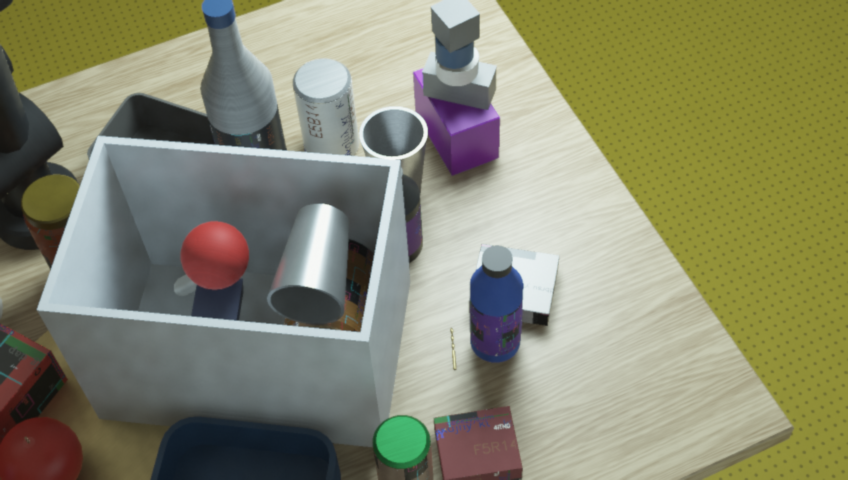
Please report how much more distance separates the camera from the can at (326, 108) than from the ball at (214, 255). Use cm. ~19 cm
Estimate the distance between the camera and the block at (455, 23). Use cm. ~130 cm
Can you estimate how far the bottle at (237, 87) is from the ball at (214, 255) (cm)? ~18 cm
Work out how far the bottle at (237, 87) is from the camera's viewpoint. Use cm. ~126 cm
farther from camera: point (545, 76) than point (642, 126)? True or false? False
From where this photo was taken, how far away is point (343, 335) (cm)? ~108 cm
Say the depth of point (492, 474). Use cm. ~121 cm
